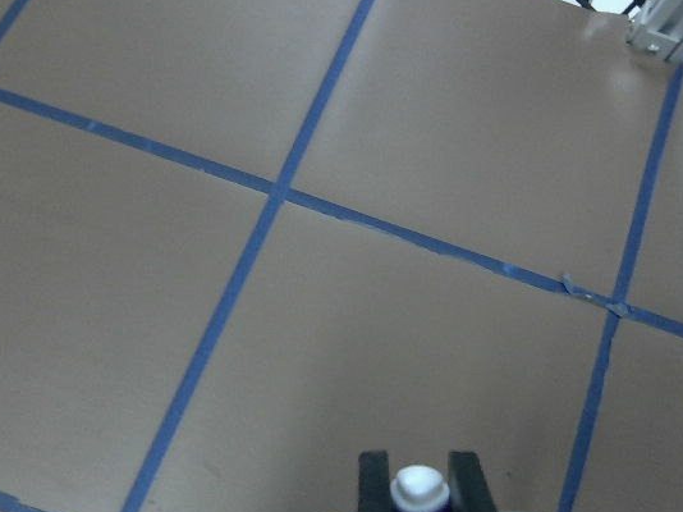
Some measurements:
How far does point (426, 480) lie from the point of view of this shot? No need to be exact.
14 cm.
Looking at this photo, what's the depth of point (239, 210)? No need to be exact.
41 cm.
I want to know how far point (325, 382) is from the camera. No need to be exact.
37 cm.
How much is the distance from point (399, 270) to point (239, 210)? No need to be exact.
12 cm.
